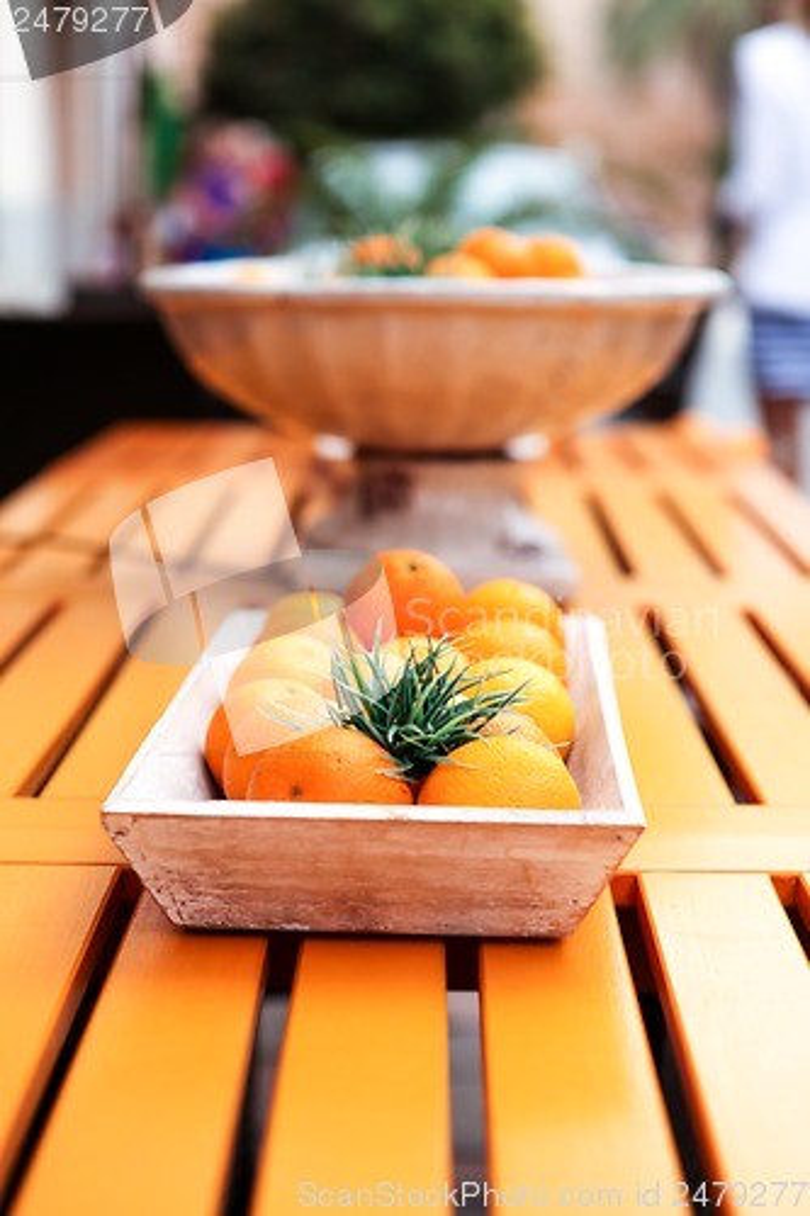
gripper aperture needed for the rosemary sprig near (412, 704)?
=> About 3.7 in, judging by the image.
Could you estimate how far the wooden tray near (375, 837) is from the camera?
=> I'd say 40.5 in.
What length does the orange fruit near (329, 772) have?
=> It comes to about 3.0 in.
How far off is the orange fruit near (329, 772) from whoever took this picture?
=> 41.9 in, roughly.
